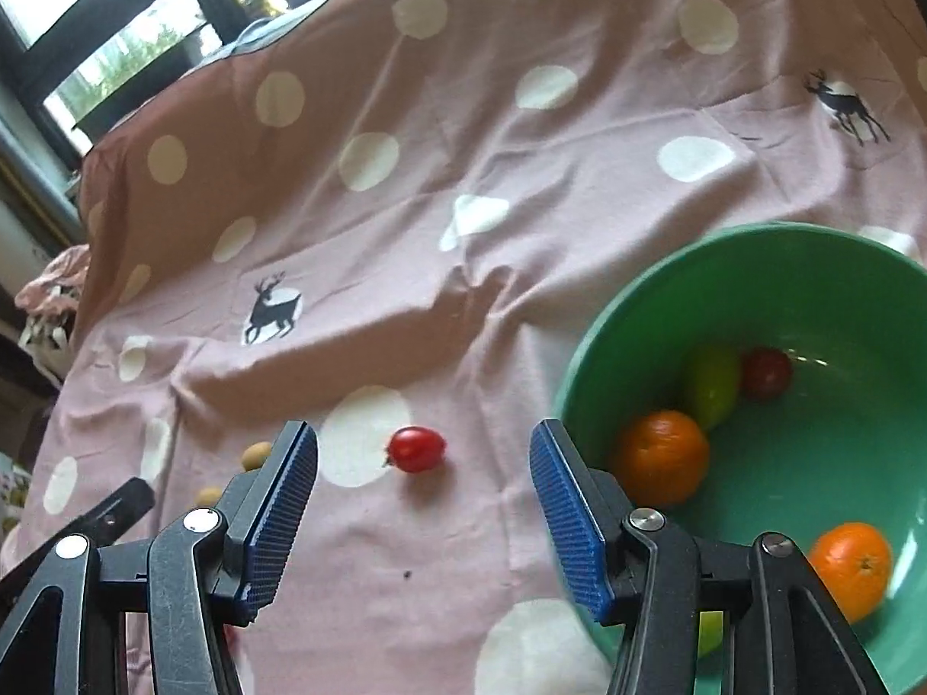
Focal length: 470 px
If one arm comes in from the left edge of the photo and another from the right, which arm is farther from the orange fruit at pixel x=659, y=460, right or left? Return JSON. -> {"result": "left"}
To shift the view from the red tomato at pixel x=414, y=450 toward the orange fruit at pixel x=659, y=460, should the camera pan left or right? Return JSON. -> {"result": "right"}
